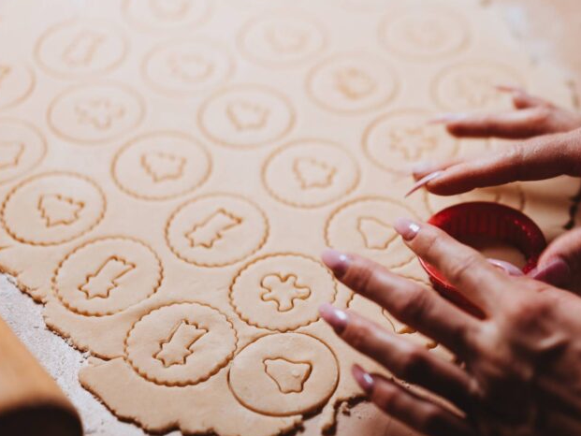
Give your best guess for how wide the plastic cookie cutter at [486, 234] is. Approximately 63 mm.
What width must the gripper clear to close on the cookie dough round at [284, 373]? Approximately 51 mm.
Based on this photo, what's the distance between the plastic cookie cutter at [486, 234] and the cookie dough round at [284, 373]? Approximately 131 mm.
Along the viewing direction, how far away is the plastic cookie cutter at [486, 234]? Approximately 615 mm.
